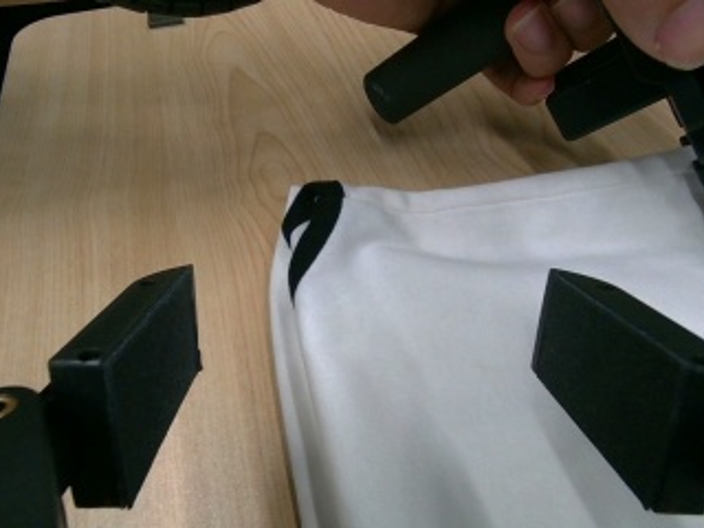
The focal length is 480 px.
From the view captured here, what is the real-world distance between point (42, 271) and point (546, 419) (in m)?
0.18

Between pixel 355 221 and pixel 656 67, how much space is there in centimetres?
10.1

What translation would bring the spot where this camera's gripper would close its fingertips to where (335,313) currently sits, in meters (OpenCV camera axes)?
(-0.008, 0.010, 0.048)

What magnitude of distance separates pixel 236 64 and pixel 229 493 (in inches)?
8.43

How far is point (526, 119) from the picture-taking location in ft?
0.74

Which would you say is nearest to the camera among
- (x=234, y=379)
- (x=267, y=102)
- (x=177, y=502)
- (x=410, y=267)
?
(x=177, y=502)

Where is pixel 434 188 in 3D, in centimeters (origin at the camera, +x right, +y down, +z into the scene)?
(3.3, -3.1, 19.8)

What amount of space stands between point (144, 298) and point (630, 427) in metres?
0.08

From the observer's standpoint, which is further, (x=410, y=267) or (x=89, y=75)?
(x=89, y=75)

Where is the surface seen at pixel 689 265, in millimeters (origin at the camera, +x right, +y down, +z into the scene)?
(116, 0, 171)

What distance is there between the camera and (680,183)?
19.0 centimetres

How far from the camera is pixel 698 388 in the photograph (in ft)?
0.22

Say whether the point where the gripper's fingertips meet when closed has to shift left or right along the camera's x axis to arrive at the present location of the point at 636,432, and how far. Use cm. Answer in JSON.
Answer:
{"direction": "right", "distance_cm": 4.2}

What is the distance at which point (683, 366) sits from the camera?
2.68 inches

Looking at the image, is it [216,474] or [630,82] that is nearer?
[216,474]

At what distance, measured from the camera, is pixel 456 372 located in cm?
15.0

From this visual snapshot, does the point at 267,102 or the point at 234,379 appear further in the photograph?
the point at 267,102

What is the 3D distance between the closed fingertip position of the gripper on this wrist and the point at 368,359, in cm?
4.6

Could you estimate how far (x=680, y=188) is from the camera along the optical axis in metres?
0.19

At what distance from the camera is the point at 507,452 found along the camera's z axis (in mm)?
136

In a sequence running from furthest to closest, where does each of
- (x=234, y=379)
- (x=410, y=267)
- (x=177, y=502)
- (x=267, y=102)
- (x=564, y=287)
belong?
(x=267, y=102)
(x=410, y=267)
(x=234, y=379)
(x=177, y=502)
(x=564, y=287)

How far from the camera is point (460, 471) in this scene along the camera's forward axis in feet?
0.43

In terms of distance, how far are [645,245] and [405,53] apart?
0.11 metres

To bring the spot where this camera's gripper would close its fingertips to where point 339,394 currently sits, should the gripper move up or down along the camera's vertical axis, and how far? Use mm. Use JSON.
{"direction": "down", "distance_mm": 33}

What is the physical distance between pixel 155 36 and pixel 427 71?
0.603ft

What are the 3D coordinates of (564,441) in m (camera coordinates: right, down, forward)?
(0.059, 0.050, 0.138)

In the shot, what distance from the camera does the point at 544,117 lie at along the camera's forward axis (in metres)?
0.23
